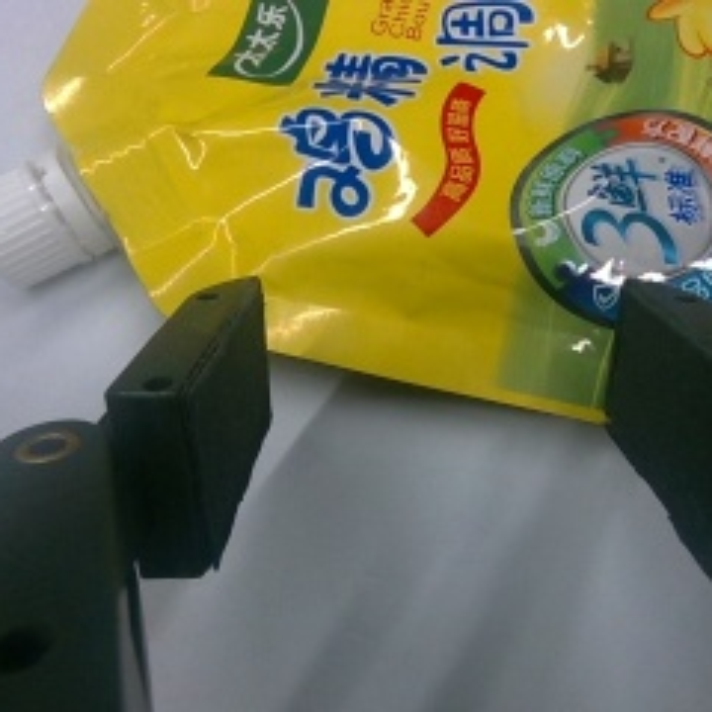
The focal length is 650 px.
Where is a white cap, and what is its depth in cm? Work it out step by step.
Position in the image: (31, 215)
Edges: (8, 172), (61, 271)
Apparent span = √((61 − 8)² + (271 − 172)²) = 112 px
Actual span ≈ 1.9 cm
Depth = focal length × actual span ÷ apparent span = 650 × 1.9 ÷ 112 = 11.0 cm
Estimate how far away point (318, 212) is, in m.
0.116
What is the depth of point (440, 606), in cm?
10.1
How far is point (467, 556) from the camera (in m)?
0.104
